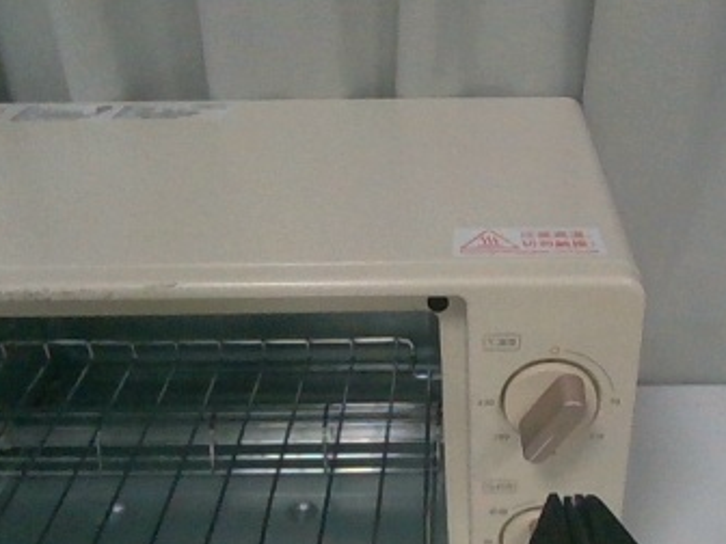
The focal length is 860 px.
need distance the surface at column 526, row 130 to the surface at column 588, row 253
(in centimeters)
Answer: Approx. 13 cm
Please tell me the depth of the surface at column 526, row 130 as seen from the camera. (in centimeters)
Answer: Approx. 42 cm
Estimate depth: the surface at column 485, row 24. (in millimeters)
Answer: Approx. 447 mm
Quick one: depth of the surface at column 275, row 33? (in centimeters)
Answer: Approx. 46 cm
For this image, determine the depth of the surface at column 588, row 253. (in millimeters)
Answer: Approx. 305 mm
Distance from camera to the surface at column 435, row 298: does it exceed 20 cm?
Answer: Yes
